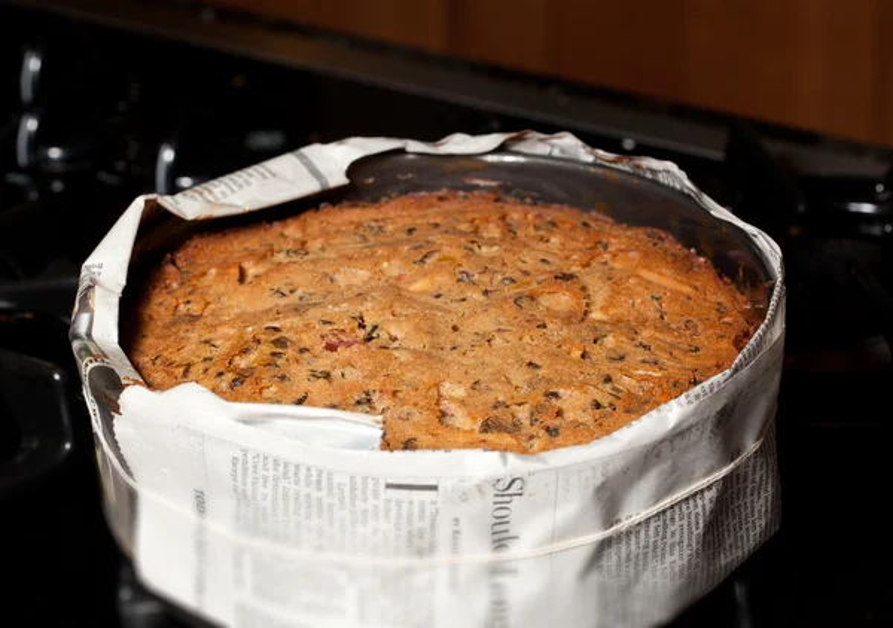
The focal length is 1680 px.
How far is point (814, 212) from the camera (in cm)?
78.8
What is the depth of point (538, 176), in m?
0.710
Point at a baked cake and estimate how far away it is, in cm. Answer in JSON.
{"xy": [442, 317], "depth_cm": 61.4}
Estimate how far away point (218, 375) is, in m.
0.584
